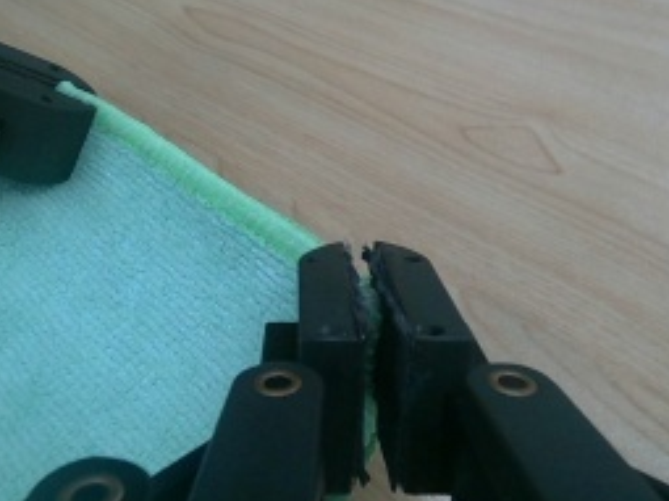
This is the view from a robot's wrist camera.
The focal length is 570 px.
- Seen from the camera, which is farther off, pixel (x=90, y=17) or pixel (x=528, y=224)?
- Pixel (x=90, y=17)
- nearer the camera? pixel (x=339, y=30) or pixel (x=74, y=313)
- Pixel (x=74, y=313)
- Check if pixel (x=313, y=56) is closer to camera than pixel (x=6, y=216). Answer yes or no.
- No
